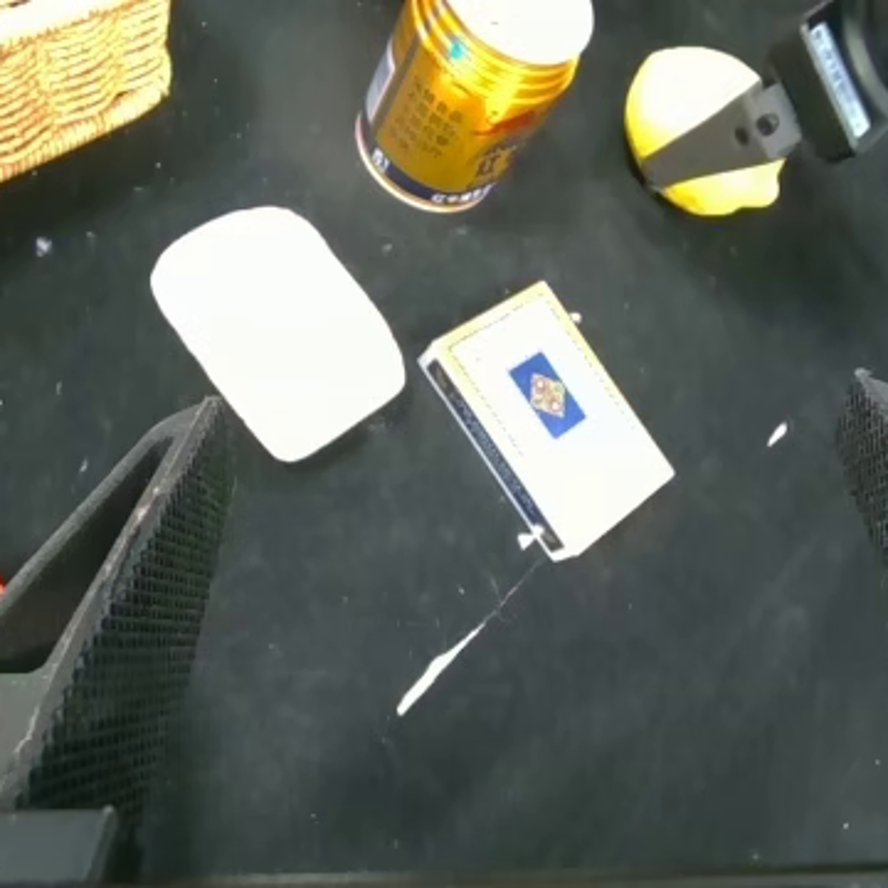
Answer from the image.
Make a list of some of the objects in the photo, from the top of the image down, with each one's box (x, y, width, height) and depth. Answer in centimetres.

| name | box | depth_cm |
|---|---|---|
| yellow drink can | [355, 0, 239, 212] | 27.6 |
| white soap bar | [150, 207, 255, 254] | 27.4 |
| white soap bar | [419, 284, 254, 276] | 30.5 |

